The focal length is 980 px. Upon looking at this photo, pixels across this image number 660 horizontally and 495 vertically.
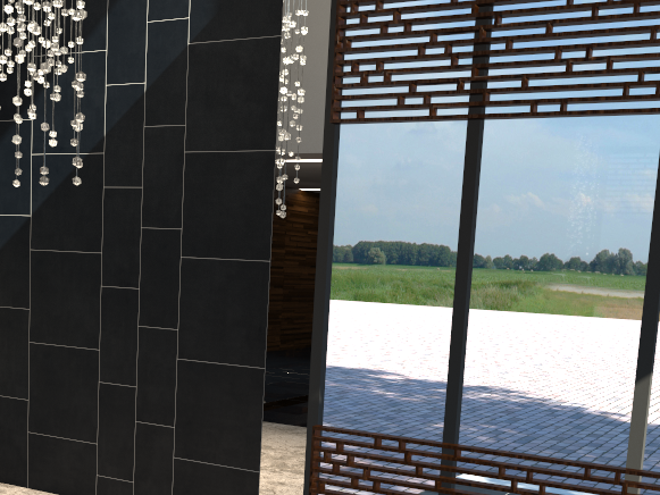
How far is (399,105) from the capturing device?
4.72 metres

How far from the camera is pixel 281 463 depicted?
16.5 ft

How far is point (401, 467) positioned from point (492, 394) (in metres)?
0.59

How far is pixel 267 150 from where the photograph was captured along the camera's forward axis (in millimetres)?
5158

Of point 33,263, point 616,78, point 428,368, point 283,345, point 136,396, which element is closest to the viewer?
point 616,78

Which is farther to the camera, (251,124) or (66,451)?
(66,451)

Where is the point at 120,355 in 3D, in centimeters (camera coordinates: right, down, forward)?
(-120, 62, 554)

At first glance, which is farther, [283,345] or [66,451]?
[66,451]

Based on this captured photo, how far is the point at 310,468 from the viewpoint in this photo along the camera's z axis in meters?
4.84

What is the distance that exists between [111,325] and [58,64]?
1.44 meters

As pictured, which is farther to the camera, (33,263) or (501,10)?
(33,263)

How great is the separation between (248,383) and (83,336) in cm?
115

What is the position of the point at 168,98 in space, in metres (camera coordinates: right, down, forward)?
(-0.87, -0.79, 5.44)

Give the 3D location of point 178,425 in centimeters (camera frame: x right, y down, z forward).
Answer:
(-84, 98, 534)

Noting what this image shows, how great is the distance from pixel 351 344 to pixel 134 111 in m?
1.83

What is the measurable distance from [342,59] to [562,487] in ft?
7.47

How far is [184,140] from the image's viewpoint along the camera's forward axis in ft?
17.7

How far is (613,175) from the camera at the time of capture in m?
4.38

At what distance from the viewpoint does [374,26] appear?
481cm

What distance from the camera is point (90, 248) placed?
5.66 meters

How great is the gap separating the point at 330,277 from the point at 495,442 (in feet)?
3.78

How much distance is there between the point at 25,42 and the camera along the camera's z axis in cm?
592

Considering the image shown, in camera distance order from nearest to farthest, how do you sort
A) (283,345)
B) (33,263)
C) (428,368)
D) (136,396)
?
(428,368), (283,345), (136,396), (33,263)
